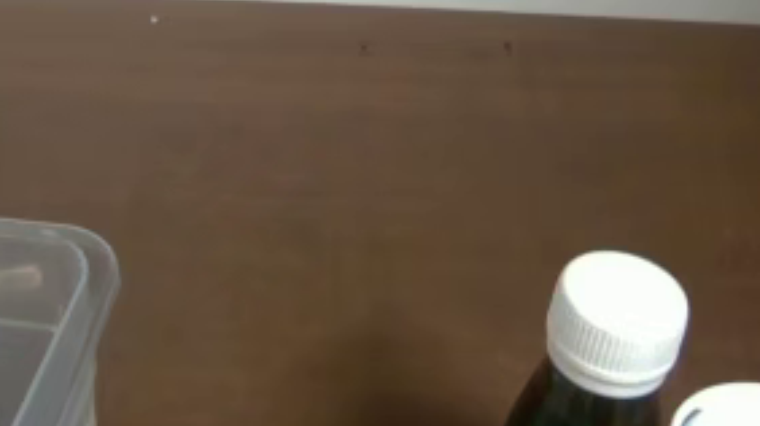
**How far does the white cap located at (615, 314) lie from the point of view of this shot?**
19.4 cm.

**Does the white cap located at (615, 314) stretch wider than 5 cm? True or false?**
False.

